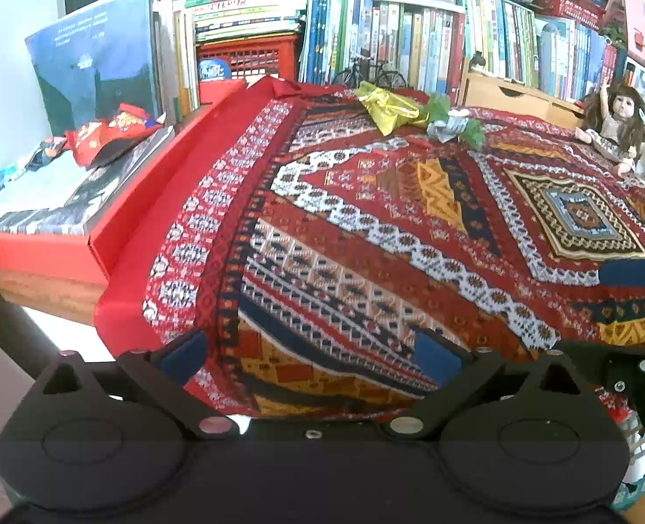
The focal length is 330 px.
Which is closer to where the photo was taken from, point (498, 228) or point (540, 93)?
point (498, 228)

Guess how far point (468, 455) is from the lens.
48 mm

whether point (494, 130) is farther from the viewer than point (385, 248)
yes

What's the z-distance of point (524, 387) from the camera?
67 mm

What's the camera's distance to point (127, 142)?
304 mm

